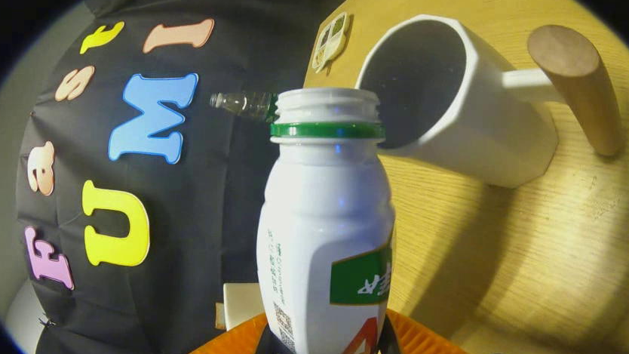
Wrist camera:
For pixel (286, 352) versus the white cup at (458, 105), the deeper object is pixel (286, 352).
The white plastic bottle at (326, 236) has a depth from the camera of 72 millimeters.
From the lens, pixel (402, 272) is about 222 millimeters away.
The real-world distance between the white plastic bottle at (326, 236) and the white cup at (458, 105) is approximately 66 millimeters.
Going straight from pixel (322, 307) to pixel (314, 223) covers 37 millimeters.
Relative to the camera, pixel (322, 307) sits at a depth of 76 millimeters.
